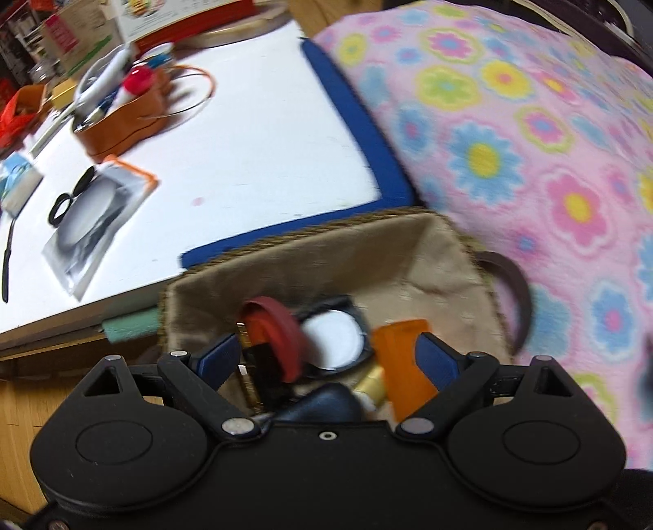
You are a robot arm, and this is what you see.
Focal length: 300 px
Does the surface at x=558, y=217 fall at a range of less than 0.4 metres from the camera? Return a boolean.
true
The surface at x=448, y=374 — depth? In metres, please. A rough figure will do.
0.10 metres
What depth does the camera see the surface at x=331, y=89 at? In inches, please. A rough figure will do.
13 inches
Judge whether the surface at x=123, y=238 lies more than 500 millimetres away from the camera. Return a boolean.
false
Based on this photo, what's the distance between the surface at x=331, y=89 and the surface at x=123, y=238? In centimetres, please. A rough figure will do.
30 centimetres
